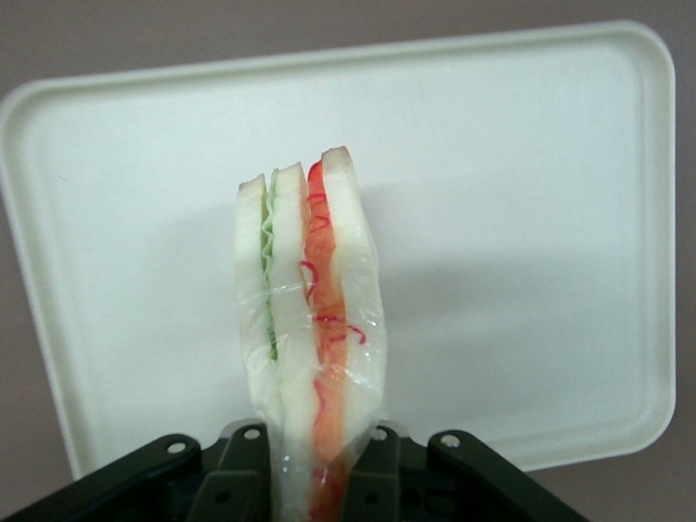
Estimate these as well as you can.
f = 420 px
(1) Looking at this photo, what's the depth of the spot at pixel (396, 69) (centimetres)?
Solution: 24.0 cm or so.
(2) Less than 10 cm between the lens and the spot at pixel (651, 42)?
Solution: no
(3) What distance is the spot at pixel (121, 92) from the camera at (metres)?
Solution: Approximately 0.230 m.
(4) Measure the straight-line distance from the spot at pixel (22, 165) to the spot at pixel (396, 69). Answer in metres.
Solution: Best guess: 0.213 m.
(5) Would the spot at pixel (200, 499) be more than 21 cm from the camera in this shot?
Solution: no
